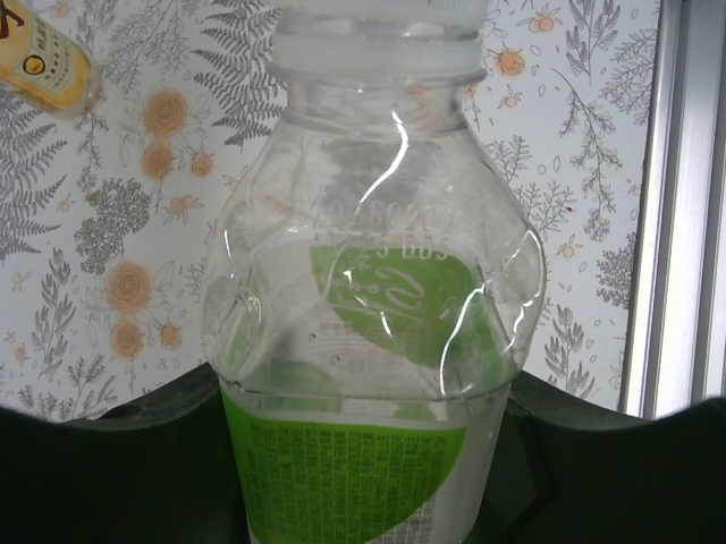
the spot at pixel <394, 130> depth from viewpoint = 35.5 cm
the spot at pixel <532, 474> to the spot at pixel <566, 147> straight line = 30.6 cm
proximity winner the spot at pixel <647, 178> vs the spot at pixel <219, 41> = the spot at pixel <647, 178>
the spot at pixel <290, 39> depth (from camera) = 35.6 cm
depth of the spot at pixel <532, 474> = 6.8 cm
